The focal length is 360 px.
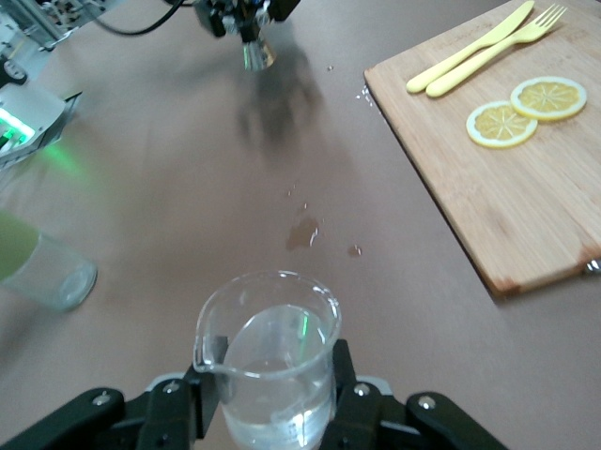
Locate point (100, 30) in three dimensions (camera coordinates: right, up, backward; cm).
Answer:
(-64.9, 63.1, -115.6)

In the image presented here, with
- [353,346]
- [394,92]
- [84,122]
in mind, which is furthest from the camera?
[84,122]

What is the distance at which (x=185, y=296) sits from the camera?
1.274 feet

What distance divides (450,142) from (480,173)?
0.048 m

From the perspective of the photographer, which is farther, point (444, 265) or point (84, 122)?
point (84, 122)

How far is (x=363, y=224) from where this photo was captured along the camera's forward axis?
13.86 inches

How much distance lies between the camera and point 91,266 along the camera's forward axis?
18.29 inches

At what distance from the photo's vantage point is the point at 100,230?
521 mm

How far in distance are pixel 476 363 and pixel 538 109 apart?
22.9 cm

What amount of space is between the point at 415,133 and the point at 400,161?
31 millimetres

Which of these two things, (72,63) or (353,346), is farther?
(72,63)

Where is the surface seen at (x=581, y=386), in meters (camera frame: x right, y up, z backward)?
(0.172, -0.099, -0.222)

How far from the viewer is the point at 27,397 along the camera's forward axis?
395mm

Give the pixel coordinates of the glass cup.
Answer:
(273, 356)

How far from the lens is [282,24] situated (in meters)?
0.670

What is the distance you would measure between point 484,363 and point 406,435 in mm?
178

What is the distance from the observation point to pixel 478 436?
94 mm

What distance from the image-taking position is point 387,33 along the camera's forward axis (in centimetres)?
52.1
